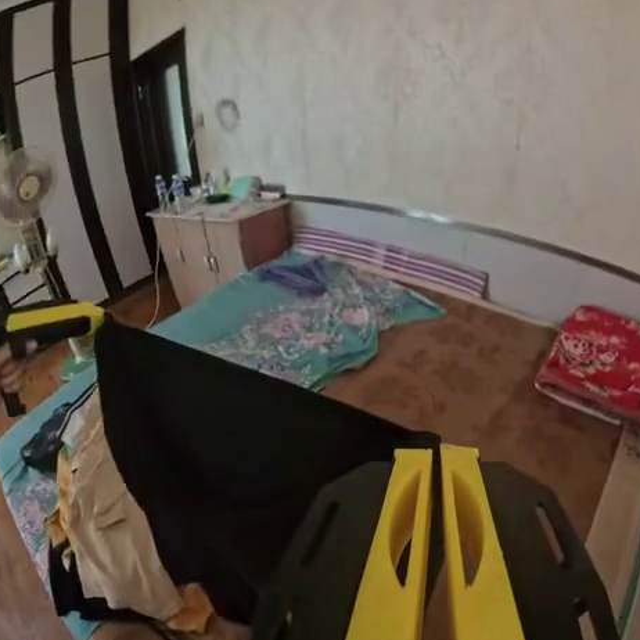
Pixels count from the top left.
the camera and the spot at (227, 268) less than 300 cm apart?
no
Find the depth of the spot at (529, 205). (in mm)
About 2642 mm.
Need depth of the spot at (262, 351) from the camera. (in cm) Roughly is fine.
287 cm, roughly.
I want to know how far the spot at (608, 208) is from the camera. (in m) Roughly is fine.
It's about 2.20 m away.
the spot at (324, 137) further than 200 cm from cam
yes
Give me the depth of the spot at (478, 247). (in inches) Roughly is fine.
Roughly 121 in.
